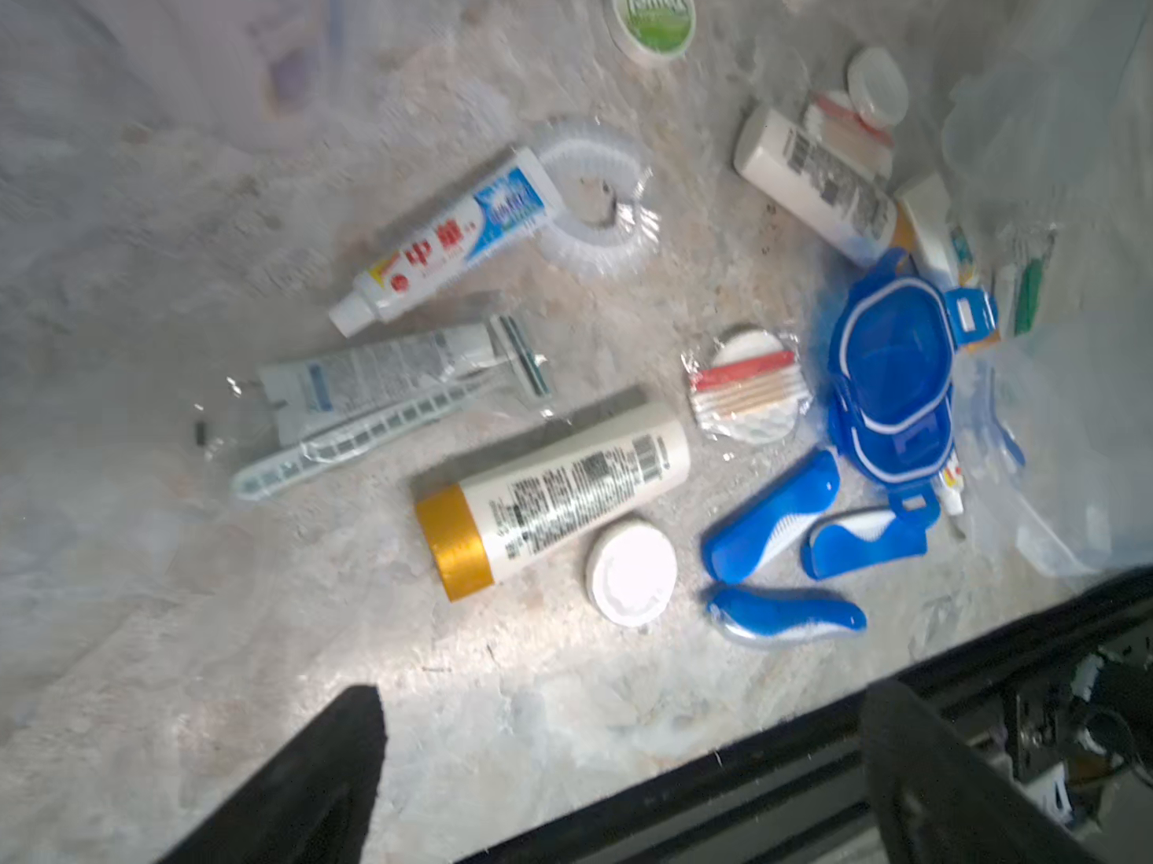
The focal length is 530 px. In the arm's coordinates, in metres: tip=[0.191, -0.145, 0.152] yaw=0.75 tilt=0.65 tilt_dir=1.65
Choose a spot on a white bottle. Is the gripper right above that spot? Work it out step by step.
White bottle: at (507, 515)
Going straight down, the gripper lands at: (481, 544)
Error right in the picture: about 0.011 m
Error up in the picture: about 0.010 m
Picture right, in the arm's axes = (cos(yaw), sin(yaw)) = (cos(0.75), sin(0.75)) = (0.732, 0.682)
Picture up, in the arm's axes = (-sin(yaw), cos(yaw)) = (-0.682, 0.732)
Move = error right * picture right + error up * picture up = 0.011 * (0.732, 0.682) + 0.010 * (-0.682, 0.732) = (0.001, 0.015) m
Goal = tip + move = (0.191, -0.145) + (0.001, 0.015) = (0.192, -0.130) m
Length of the move = sqrt(0.001^2 + 0.015^2) = 0.015 m
Lined up (within 0.02 m)? 0.015 < 0.02, so yes
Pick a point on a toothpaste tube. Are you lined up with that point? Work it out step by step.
Toothpaste tube: at (513, 204)
Going straight down, the gripper lands at: (481, 544)
Error right in the picture: about 0.014 m
Error up in the picture: about 0.134 m
Picture right, in the arm's axes = (cos(yaw), sin(yaw)) = (cos(0.75), sin(0.75)) = (0.732, 0.682)
Picture up, in the arm's axes = (-sin(yaw), cos(yaw)) = (-0.682, 0.732)
Move = error right * picture right + error up * picture up = 0.014 * (0.732, 0.682) + 0.134 * (-0.682, 0.732) = (-0.081, 0.108) m
Goal = tip + move = (0.191, -0.145) + (-0.081, 0.108) = (0.110, -0.037) m
Length of the move = sqrt((-0.081)^2 + 0.108^2) = 0.135 m
Lined up (within 0.02 m)? 0.135 >= 0.02, so no
